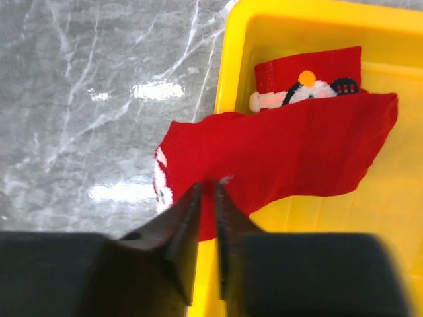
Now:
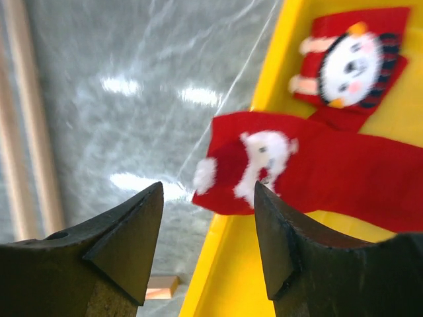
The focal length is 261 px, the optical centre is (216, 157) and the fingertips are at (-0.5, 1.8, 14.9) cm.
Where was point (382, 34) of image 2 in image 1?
[337, 77]
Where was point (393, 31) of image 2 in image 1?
[349, 73]
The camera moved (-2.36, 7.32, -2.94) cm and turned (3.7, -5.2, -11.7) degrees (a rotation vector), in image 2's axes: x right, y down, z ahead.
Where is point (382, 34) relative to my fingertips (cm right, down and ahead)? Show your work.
Same point in image 1: (337, 77)
Lens distortion: small
With the camera's turn undone = (337, 77) rotated by (-3.7, 5.2, 11.7) degrees = (378, 121)
Parallax in y = 121 - 34 = 87 px
Pixels from centre = 121 - 157 = -36 px
Depth = (focal length * move down - pixels from centre * move ahead) / parallax = (261 * 7.32 - (-36) * (-2.94)) / 87 = (1910.52 - 105.84) / 87 = 1804.68 / 87 = 20.7 cm
Right of the camera: about 13.3 cm
Down from the camera: about -10.0 cm
Offset = (right, down, depth) - fingertips = (13.3, -10.0, 20.7) - (-0.5, 1.8, 14.9) = (13.8, -11.8, 5.8) cm
Between the fingers? no
